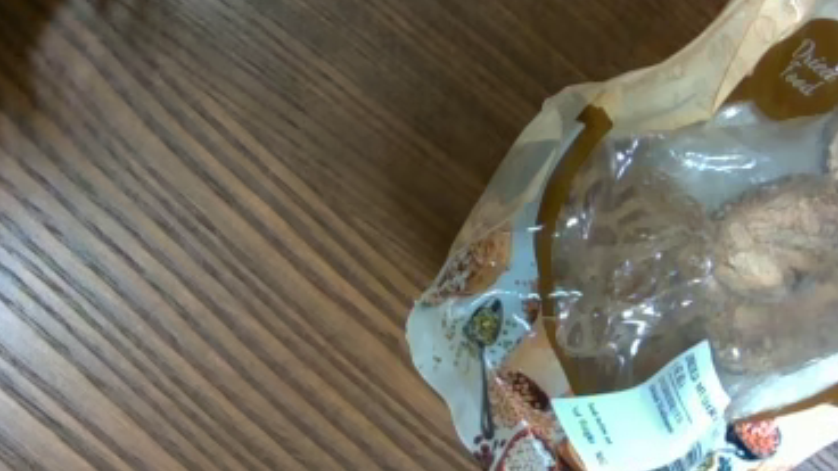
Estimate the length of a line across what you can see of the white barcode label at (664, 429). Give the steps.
Actual size: about 3.8 cm
Endpoints: (582, 462), (730, 404)
Size in pixels = sqrt((730 - 582)^2 + (462 - 404)^2) = 159 px
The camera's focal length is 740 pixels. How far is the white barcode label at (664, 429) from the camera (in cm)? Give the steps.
Distance from the camera = focal length * actual size / size in pixels = 740 * 3.8 / 159 = 17.7 cm
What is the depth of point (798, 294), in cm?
16.0
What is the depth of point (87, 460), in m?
0.203
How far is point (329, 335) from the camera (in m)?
0.195
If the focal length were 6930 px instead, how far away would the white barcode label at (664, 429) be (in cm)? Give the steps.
Distance from the camera = focal length * actual size / size in pixels = 6930 * 3.8 / 159 = 165.6 cm
